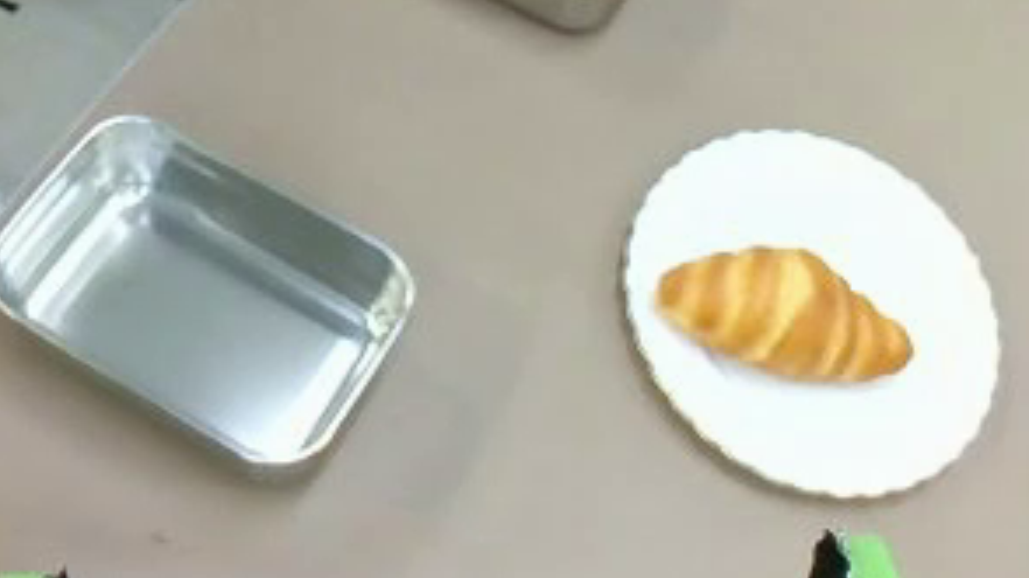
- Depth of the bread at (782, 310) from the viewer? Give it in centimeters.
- Maybe 62.3 centimeters.
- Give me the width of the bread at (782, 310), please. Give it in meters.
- Just about 0.066 meters.
